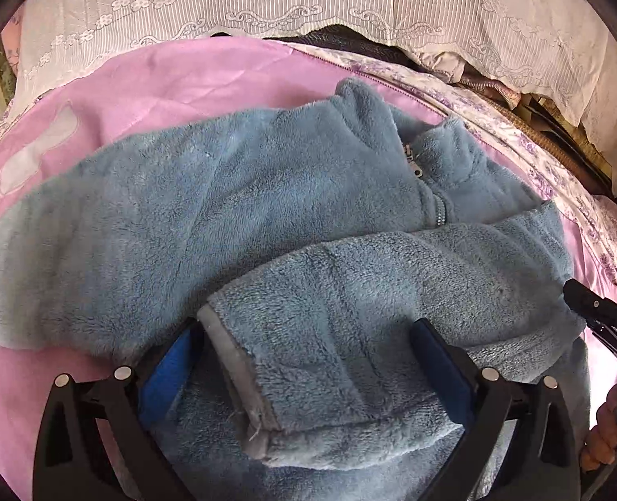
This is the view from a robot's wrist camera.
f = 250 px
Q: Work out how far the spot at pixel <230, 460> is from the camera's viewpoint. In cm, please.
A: 6.6 centimetres
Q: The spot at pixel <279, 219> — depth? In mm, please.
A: 121 millimetres
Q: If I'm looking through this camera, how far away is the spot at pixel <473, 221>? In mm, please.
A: 152 millimetres
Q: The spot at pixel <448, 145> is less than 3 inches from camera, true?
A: no
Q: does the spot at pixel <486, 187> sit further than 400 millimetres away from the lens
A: no
